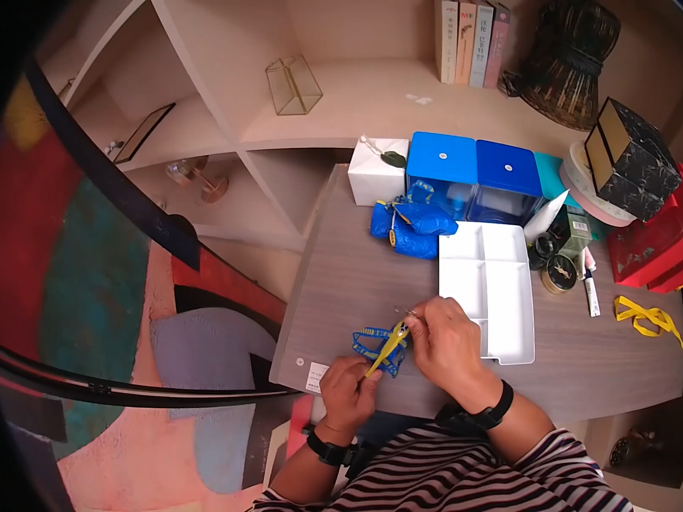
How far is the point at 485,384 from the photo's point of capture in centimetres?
25.5

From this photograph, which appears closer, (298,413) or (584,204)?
(584,204)

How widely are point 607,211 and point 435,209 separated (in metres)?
0.316

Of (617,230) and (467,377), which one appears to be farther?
(617,230)

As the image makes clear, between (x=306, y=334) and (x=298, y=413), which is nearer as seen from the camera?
(x=306, y=334)

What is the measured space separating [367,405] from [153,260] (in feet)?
1.556

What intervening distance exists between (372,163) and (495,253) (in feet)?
0.896

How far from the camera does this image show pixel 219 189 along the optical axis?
4.513 ft

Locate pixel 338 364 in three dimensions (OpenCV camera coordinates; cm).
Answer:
(-0.7, 15.0, 34.2)

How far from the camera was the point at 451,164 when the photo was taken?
398mm

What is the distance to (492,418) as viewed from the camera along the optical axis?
241 mm

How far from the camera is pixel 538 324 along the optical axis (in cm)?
35.6

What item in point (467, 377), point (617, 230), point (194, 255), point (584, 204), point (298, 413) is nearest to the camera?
point (467, 377)

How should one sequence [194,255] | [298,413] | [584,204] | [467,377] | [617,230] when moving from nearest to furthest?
[467,377] < [584,204] < [617,230] < [194,255] < [298,413]

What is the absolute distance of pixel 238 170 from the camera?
141.8 centimetres

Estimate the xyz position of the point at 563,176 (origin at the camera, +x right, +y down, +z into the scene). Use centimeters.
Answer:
(38.5, -14.7, 32.6)

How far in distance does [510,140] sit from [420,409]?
1.905ft

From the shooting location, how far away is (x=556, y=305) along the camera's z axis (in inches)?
14.13

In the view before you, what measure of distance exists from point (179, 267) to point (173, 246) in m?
0.053

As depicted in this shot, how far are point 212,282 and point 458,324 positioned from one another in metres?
0.604

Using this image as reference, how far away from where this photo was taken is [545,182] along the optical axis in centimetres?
34.0

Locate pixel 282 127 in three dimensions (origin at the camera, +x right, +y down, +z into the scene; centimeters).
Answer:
(-17.1, -35.1, 64.8)

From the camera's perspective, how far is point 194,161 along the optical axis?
114.8 centimetres
